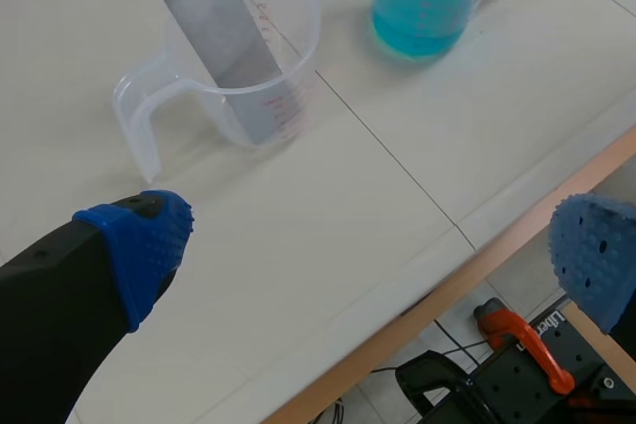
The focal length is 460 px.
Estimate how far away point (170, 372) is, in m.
0.264
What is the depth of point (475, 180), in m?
0.318
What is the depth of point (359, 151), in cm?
32.7
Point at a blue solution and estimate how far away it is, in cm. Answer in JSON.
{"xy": [421, 12], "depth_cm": 31.7}
